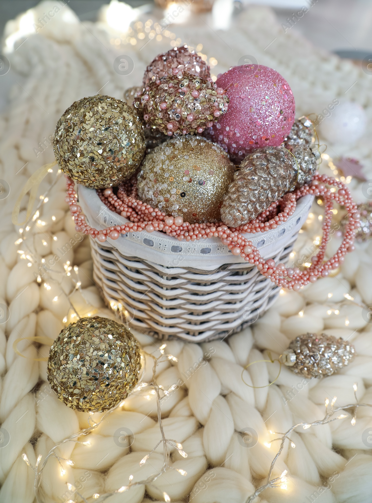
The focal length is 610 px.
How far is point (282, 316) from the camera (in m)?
0.62
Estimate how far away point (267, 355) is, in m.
0.58
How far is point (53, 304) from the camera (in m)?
0.60
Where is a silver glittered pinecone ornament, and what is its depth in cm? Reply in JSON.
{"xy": [270, 176], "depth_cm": 49.7}
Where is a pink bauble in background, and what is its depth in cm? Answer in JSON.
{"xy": [253, 110], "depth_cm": 52.9}
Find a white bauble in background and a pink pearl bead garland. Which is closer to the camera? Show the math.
White bauble in background: pixel (344, 124), depth ~ 79.0 cm
Pink pearl bead garland: pixel (226, 233), depth ~ 47.8 cm
Compare the depths: 47.8 < 79.0
Answer: pink pearl bead garland
